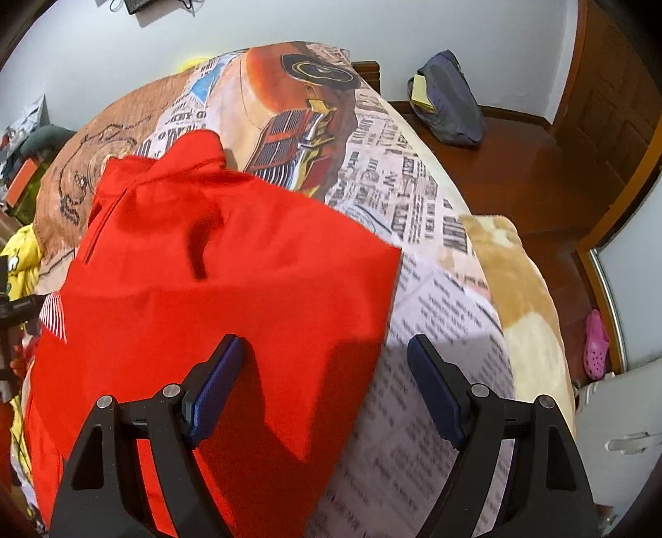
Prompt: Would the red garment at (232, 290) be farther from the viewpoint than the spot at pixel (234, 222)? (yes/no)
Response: no

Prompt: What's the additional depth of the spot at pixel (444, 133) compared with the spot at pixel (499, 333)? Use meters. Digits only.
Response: 0.845

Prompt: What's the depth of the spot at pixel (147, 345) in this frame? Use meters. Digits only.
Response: 0.112

